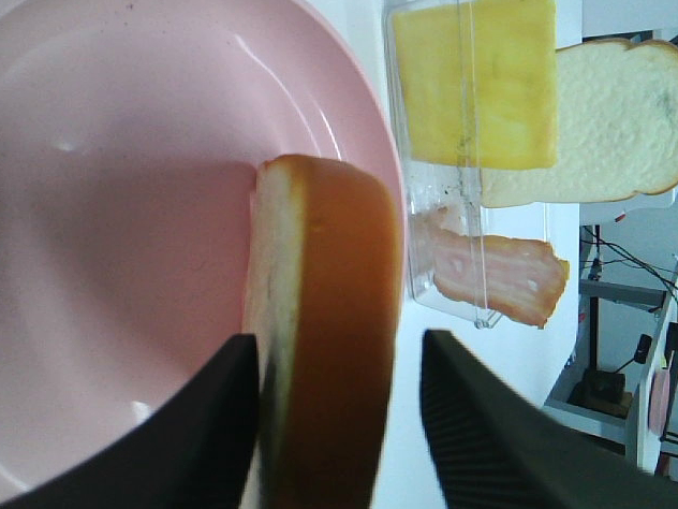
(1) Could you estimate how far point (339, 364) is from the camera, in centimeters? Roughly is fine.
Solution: It's about 9 centimeters away.
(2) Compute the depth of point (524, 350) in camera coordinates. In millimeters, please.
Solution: I'd estimate 542 millimeters.
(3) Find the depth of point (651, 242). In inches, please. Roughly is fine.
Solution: Its depth is about 130 inches.
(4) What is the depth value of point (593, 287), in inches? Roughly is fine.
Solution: Point (593, 287) sits about 111 inches away.
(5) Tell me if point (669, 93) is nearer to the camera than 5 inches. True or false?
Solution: False
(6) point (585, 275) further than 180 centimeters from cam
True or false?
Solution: True
